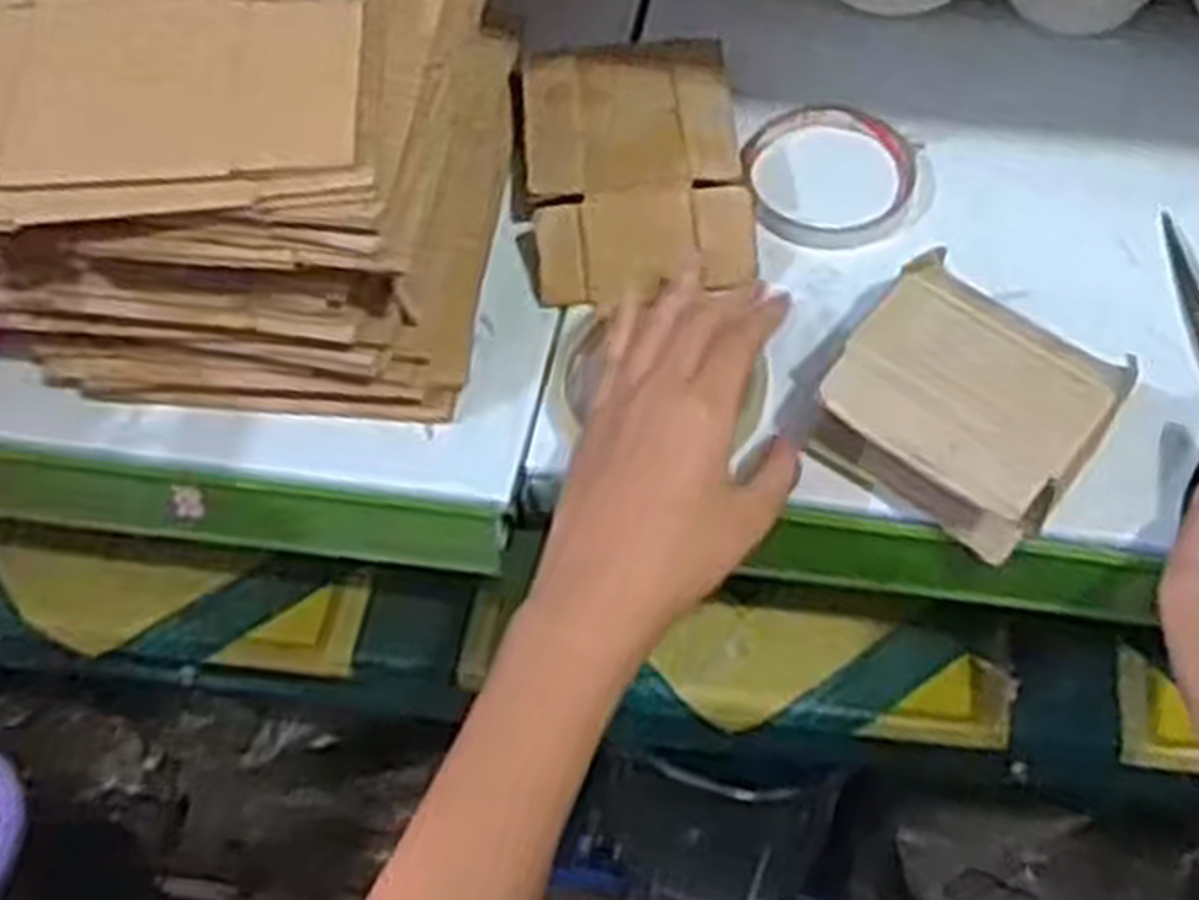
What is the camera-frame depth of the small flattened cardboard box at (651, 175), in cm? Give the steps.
Opposite edges: (611, 47), (611, 309)
Actual size across the view ≈ 12.4 cm
Size in the image = 309 - 47 = 262 px
Focal length ≈ 1410 px
Distance = focal length × actual size / size in the image = 1410 × 12.4 / 262 = 66.7 cm
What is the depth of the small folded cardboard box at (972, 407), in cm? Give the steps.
Opposite edges: (847, 330), (1079, 476)
Actual size across the view ≈ 11.2 cm
Size in the image = √((1079 - 847)² + (476 - 330)²) = 274 px
Distance = focal length × actual size / size in the image = 1410 × 11.2 / 274 = 57.6 cm
